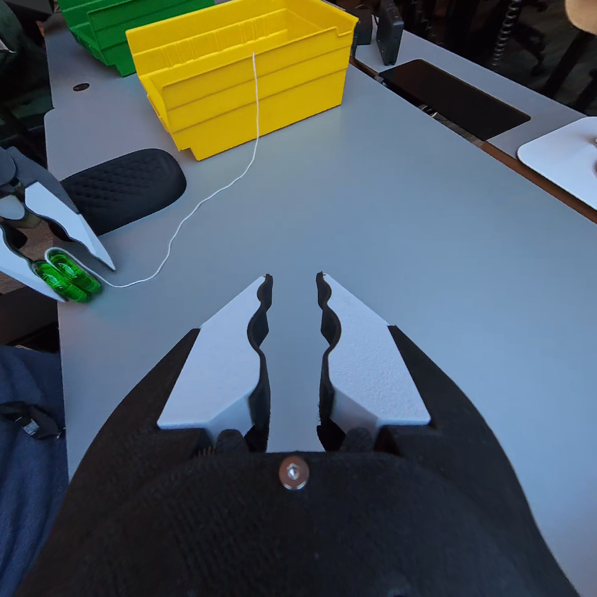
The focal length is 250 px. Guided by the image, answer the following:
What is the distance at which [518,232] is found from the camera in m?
0.28

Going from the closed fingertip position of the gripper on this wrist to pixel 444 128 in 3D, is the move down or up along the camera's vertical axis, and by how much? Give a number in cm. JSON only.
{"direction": "up", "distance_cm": 24.6}

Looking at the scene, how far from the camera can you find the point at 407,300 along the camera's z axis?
257 mm

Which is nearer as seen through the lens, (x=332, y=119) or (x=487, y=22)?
(x=332, y=119)

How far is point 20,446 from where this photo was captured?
208 mm

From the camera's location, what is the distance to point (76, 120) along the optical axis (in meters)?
0.48

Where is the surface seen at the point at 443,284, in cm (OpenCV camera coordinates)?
(15.2, -1.5, 26.3)

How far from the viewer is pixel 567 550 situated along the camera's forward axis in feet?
0.54

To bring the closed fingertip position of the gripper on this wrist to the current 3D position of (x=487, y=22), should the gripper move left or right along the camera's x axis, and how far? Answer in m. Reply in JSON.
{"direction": "right", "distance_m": 1.297}

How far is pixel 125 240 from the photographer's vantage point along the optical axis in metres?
0.32

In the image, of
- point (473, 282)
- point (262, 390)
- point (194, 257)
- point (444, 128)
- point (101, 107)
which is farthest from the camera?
point (101, 107)

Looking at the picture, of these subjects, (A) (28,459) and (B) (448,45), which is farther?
(B) (448,45)

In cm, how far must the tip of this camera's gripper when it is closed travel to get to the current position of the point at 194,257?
19.8

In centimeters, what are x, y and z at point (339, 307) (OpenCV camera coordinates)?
(1.7, 0.4, 10.5)

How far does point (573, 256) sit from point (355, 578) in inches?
14.72

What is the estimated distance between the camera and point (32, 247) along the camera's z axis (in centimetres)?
133.0

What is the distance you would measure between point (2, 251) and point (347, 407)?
13.50 inches

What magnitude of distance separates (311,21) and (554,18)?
3.48 metres

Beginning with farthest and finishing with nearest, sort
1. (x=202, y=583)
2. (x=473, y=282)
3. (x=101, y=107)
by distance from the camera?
1. (x=101, y=107)
2. (x=473, y=282)
3. (x=202, y=583)

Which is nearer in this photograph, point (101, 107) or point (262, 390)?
point (262, 390)

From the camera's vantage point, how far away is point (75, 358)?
0.25 m

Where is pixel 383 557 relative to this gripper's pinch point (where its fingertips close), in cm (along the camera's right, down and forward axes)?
(1.5, 5.5, -11.3)

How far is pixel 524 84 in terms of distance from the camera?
175.0 cm

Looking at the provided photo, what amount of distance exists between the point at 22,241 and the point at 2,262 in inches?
3.14

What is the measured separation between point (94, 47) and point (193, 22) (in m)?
0.30

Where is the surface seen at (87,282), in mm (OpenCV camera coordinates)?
(-223, -17, 265)

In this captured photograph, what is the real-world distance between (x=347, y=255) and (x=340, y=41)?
313 millimetres
